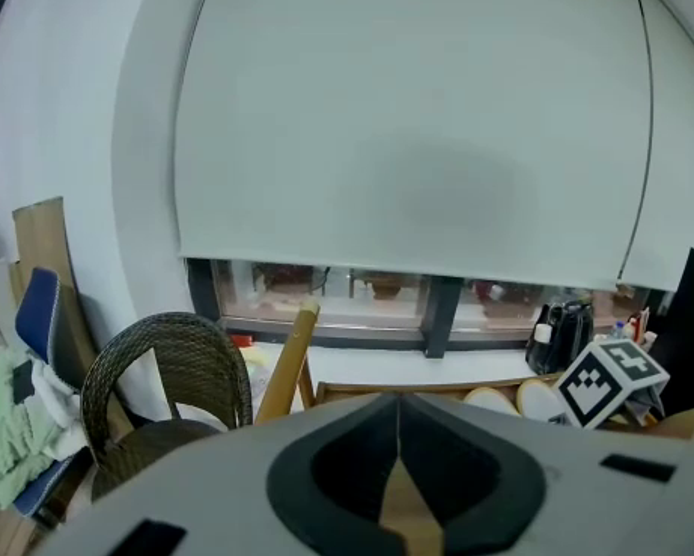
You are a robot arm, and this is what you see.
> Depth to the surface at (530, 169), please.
About 19.7 in.
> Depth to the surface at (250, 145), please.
About 22.4 in.
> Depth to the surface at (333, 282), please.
About 42.5 in.
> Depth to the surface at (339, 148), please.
About 21.8 in.
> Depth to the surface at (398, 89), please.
About 18.9 in.
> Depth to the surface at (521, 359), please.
About 30.4 in.
